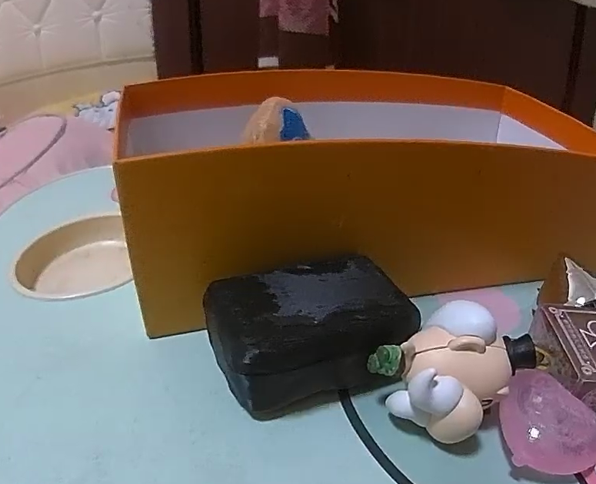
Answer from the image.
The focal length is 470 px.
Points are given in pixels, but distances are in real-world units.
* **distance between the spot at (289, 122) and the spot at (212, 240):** 8.9 cm
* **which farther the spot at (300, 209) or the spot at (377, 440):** the spot at (300, 209)
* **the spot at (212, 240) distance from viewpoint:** 14.2 cm
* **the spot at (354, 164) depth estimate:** 14.3 cm
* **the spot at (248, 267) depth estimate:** 15.1 cm
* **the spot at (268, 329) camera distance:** 12.1 cm
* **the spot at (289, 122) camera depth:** 20.9 cm
